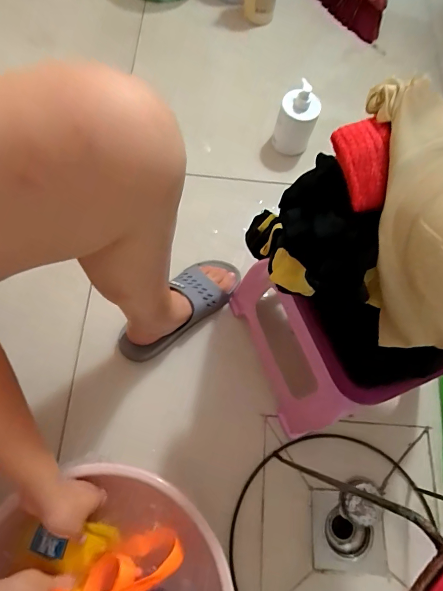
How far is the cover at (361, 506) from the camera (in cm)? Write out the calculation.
Edge pixels: (360, 478), (360, 526)
True size ≈ 8.2 cm
Size in pixels = 526 - 478 = 48 px
Focal length ≈ 370 px
Distance from the camera = focal length · true size / size in pixels = 370 · 8.2 / 48 = 63.2 cm
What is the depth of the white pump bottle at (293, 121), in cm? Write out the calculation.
Edge pixels: (306, 79), (281, 154)
True size ≈ 17.0 cm
Size in pixels = √((306 - 281)² + (154 - 79)²) = 79 px
Distance from the camera = focal length · true size / size in pixels = 370 · 17.0 / 79 = 79.6 cm
